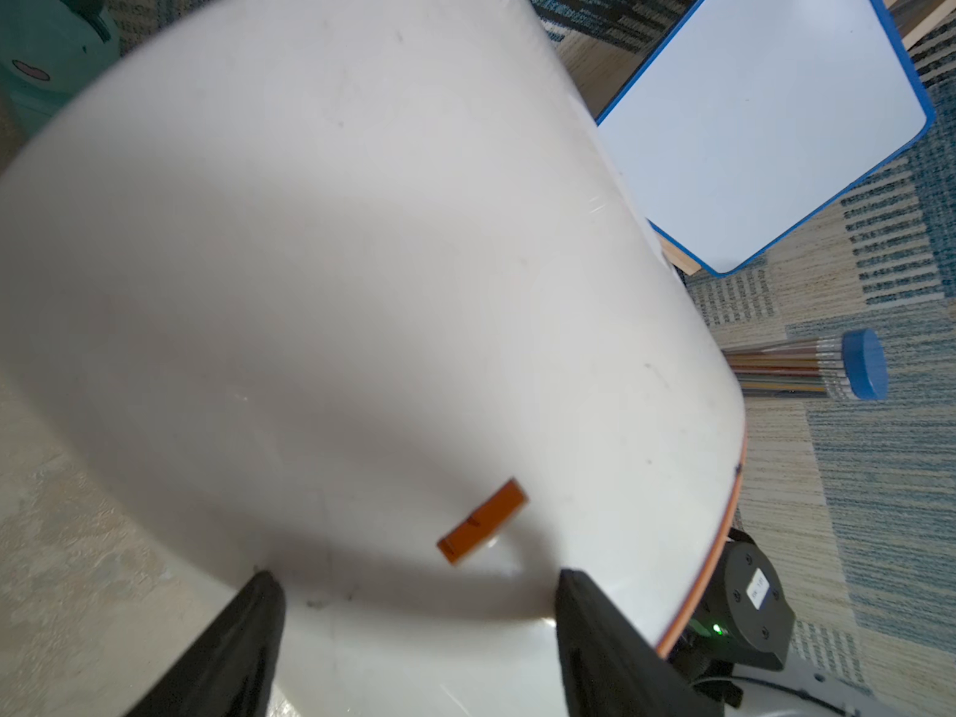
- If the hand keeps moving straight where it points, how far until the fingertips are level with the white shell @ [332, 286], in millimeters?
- 16 mm
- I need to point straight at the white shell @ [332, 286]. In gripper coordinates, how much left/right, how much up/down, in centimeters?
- 1.8 cm to the left, 6.3 cm up
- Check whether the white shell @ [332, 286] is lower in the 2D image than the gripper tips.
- no
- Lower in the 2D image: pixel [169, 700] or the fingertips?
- pixel [169, 700]
